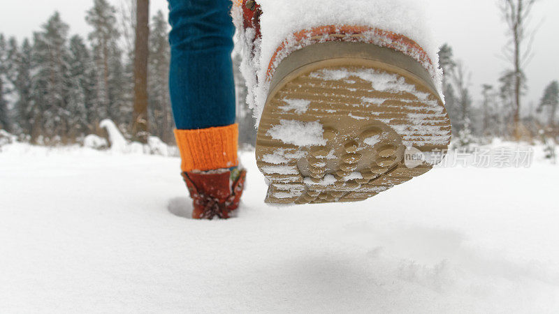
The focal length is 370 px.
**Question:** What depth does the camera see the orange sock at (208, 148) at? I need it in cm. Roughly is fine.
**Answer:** Approximately 69 centimetres

